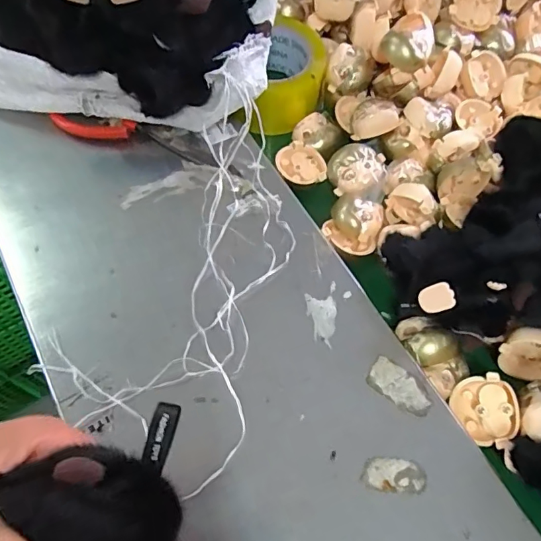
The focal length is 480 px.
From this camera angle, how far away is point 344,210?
43.2 centimetres

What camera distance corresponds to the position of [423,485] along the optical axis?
12.33 inches

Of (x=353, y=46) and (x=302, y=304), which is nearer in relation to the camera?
(x=302, y=304)

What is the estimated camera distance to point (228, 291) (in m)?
0.372

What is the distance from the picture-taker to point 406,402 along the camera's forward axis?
34.0 centimetres

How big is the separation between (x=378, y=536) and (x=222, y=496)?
10.3cm

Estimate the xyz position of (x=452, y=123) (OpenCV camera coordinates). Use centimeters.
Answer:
(17.7, -14.3, 46.9)

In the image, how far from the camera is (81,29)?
399 millimetres

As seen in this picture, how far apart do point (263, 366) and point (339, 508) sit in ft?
0.356

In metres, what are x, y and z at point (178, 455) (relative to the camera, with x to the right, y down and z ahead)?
(-0.062, 0.125, 0.321)

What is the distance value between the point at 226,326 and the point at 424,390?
0.154m

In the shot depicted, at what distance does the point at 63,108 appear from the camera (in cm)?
44.5

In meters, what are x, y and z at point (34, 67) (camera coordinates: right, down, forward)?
(-0.201, -0.173, 0.421)

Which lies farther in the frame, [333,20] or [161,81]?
[333,20]

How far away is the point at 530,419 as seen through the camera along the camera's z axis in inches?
12.86

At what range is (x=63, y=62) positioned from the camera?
410 millimetres

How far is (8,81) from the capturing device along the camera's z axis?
1.499 feet

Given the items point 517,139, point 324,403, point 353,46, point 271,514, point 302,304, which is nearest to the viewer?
point 271,514

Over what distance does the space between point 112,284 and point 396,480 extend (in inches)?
10.01

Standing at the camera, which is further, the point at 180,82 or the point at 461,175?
the point at 461,175

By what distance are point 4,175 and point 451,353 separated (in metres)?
0.412

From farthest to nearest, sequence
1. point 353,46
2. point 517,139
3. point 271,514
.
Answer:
point 353,46 > point 517,139 > point 271,514

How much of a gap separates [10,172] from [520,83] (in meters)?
0.505
